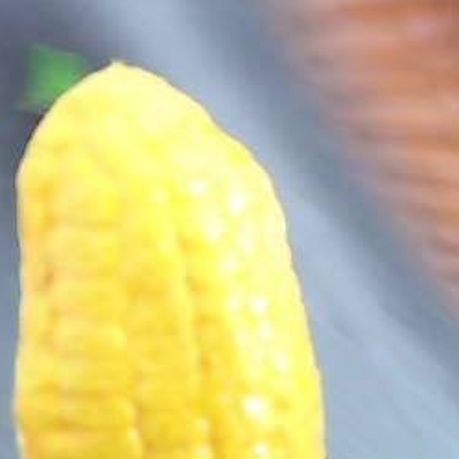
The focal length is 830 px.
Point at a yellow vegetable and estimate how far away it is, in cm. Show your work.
Pixel: (168, 393)
Endpoints: (19, 435), (322, 403)
Apparent size = sqrt((322 - 19)**2 + (435 - 403)**2) = 305 px
Real size ~ 4.6 cm
Depth = focal length * real size / apparent size = 830 * 4.6 / 305 = 12.5 cm
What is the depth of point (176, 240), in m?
0.114
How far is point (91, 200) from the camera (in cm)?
11.5
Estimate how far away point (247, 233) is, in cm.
11.8
